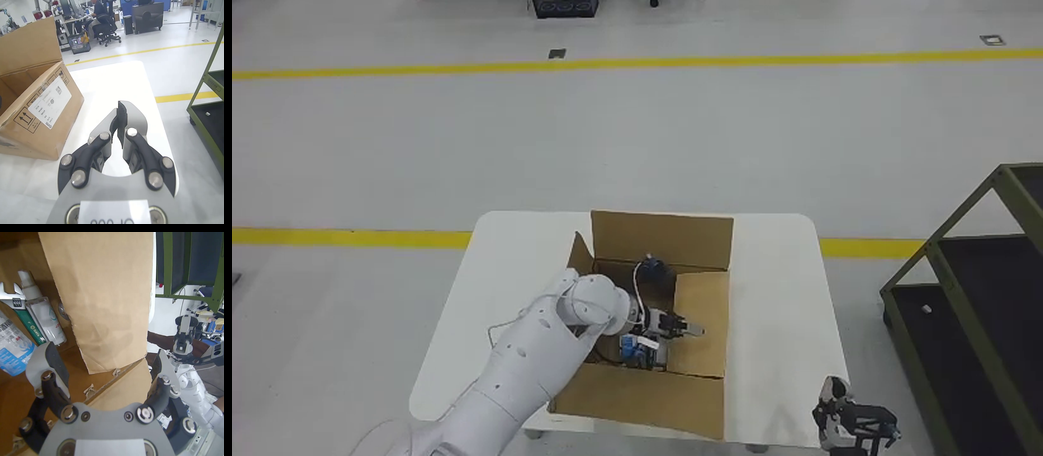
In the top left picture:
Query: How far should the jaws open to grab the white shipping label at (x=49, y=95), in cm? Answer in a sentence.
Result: For the white shipping label at (x=49, y=95), the width is 7.0cm.
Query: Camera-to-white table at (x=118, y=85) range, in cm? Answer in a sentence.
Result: The range from the camera to the white table at (x=118, y=85) is 43.8cm.
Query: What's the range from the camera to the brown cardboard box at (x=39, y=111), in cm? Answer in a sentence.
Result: From the lens, the brown cardboard box at (x=39, y=111) is about 22.0cm away.
